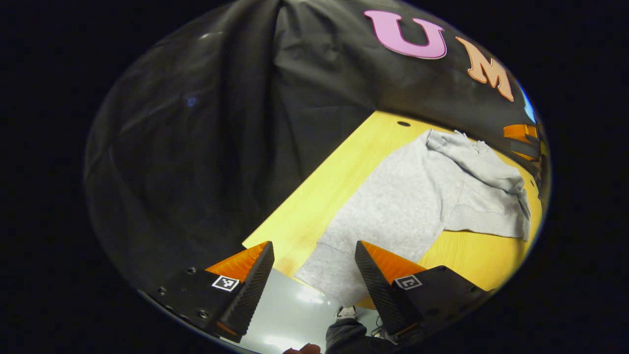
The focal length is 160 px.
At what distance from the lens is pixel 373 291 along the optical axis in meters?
0.075

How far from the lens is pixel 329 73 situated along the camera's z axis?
0.495m

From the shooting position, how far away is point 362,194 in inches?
9.35

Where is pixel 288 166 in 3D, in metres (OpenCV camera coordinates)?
(-0.112, -0.063, 0.669)

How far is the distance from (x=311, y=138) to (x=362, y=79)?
0.367 m

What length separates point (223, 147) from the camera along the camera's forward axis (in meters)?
0.396

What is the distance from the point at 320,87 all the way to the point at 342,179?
50.5 centimetres

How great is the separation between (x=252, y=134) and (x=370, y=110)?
48.8 cm

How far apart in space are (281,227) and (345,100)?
23.83 inches

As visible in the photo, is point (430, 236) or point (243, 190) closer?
point (430, 236)

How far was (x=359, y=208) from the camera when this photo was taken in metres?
0.217

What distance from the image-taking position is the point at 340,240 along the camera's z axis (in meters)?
0.179

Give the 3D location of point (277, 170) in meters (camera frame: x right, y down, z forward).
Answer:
(-0.150, -0.042, 0.631)

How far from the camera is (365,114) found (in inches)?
23.66

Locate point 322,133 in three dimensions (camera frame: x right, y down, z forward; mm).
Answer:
(36, -228, 670)

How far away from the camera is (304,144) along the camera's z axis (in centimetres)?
68.6

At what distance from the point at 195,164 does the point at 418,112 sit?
80.6 cm

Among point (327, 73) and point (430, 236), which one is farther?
point (327, 73)

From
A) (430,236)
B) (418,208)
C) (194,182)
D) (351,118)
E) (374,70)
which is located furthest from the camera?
(351,118)

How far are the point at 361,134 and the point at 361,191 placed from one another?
0.824 feet

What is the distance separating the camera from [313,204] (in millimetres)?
231

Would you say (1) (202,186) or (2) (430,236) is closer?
(2) (430,236)

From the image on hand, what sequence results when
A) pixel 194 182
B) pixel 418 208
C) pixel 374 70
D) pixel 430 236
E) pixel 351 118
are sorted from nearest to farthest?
pixel 430 236 → pixel 418 208 → pixel 194 182 → pixel 374 70 → pixel 351 118
